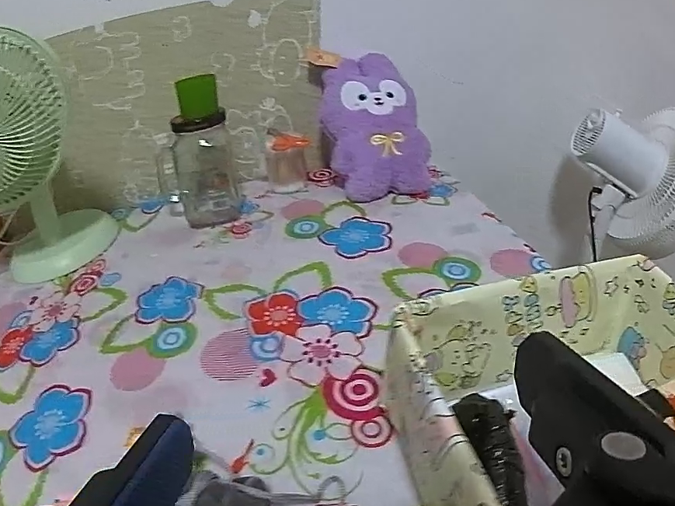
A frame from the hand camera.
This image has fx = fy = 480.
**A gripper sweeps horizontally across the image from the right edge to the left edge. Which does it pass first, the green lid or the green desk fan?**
the green lid

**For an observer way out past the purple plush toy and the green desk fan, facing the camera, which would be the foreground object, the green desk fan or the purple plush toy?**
the purple plush toy

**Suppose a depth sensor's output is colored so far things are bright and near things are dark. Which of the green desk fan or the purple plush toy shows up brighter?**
the purple plush toy

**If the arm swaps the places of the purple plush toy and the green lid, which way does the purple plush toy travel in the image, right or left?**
left

